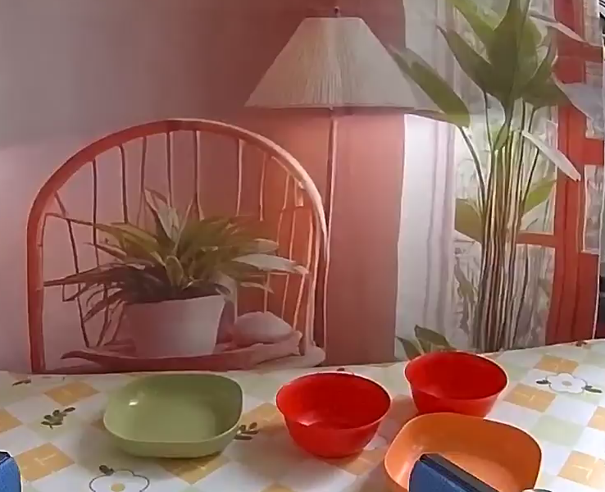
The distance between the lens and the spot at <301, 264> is 0.897 metres.
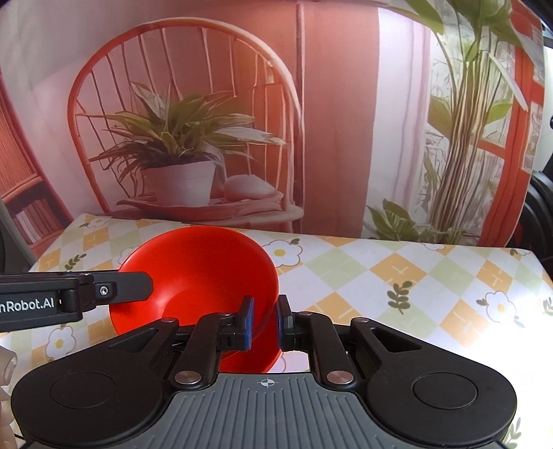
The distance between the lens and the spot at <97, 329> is 0.262 metres.
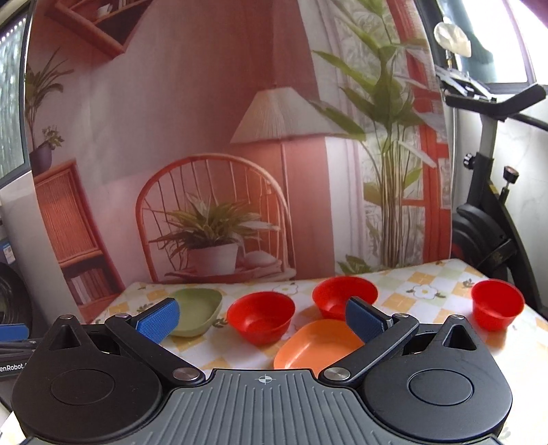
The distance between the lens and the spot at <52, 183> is 0.573 metres.
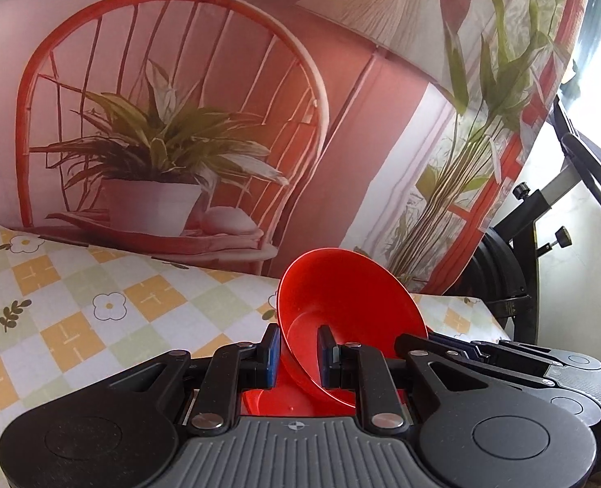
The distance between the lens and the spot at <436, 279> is 0.732 metres.
